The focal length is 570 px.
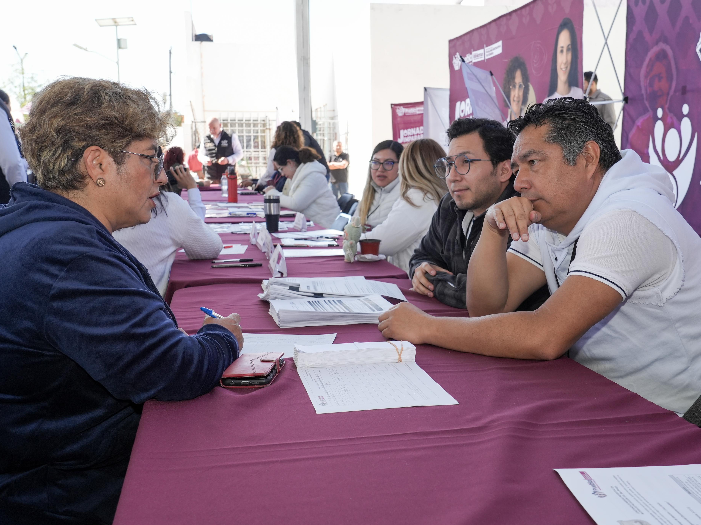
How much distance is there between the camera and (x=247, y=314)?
1.66 metres

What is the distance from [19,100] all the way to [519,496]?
19.5m

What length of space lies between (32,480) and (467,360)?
87 centimetres

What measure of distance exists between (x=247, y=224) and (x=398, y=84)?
7409 millimetres

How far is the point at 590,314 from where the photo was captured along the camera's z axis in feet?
3.83

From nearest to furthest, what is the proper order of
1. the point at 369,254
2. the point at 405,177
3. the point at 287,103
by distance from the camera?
the point at 369,254 < the point at 405,177 < the point at 287,103

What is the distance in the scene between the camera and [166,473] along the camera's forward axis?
76 centimetres

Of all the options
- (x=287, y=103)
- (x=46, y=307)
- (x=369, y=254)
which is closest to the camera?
(x=46, y=307)

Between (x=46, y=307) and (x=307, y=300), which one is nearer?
(x=46, y=307)

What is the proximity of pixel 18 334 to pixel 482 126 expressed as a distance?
1.78 meters

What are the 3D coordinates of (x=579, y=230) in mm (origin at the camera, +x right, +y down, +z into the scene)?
(562, -80, 1388)

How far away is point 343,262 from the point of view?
2.55 meters

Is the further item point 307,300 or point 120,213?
point 307,300

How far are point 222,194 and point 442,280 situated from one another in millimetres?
4999

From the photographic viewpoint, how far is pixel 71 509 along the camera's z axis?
0.99m

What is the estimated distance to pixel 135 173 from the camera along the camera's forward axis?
1165mm

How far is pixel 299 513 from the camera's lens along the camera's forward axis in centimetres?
67

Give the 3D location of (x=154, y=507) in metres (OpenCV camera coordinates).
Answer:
(-0.23, 0.29, 0.68)

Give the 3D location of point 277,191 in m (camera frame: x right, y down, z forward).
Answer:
(-0.62, -0.61, 4.83)

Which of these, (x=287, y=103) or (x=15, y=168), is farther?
(x=287, y=103)

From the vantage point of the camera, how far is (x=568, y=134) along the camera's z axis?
4.61 feet

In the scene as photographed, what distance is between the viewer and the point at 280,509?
2.22 feet

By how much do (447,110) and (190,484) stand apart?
270 inches
